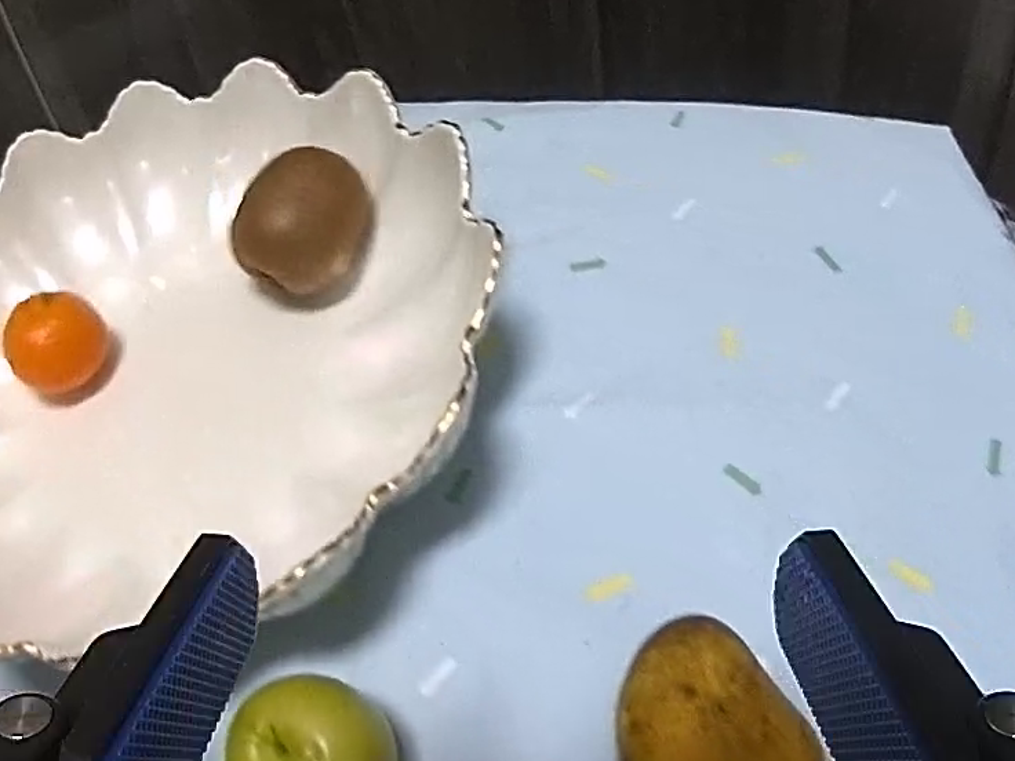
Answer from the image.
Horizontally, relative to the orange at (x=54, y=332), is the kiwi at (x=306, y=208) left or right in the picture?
Right
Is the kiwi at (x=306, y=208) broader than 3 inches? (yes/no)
No
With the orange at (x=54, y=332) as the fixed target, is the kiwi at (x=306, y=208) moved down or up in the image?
Down
